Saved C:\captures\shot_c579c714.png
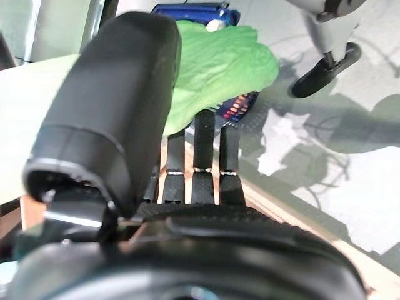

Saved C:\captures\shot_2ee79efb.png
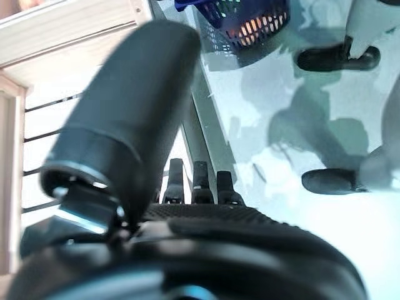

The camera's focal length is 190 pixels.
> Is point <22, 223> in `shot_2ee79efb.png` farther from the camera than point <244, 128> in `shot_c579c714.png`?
No
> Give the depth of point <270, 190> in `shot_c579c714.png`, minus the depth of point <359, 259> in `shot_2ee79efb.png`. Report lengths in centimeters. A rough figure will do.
19 centimeters
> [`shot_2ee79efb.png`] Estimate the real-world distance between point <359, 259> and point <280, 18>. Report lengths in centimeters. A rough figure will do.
73 centimeters
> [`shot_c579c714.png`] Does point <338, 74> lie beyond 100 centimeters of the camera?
No
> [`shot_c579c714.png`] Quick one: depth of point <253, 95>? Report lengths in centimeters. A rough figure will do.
72 centimeters
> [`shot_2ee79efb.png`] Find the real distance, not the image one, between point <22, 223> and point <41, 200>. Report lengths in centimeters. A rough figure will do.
5 centimeters
